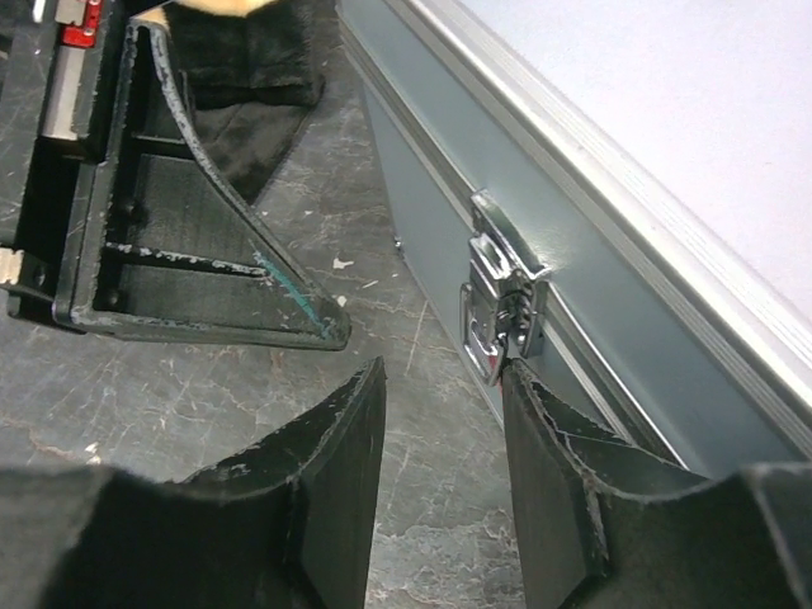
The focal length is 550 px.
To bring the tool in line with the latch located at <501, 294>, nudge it right.
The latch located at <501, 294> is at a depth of 12 cm.
